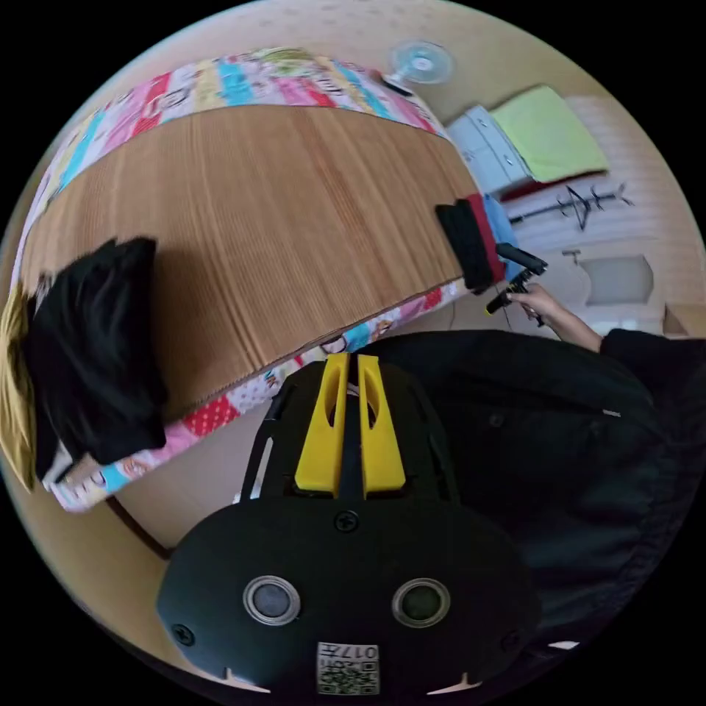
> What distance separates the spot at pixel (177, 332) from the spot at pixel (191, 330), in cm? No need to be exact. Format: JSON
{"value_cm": 3}
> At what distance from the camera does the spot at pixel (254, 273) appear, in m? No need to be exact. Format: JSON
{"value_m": 0.38}
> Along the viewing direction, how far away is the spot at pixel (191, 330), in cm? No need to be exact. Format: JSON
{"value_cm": 33}
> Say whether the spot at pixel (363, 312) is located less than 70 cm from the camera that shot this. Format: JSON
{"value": true}
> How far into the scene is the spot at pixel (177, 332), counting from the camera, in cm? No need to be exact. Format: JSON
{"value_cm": 32}
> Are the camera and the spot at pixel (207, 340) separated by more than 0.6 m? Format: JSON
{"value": false}
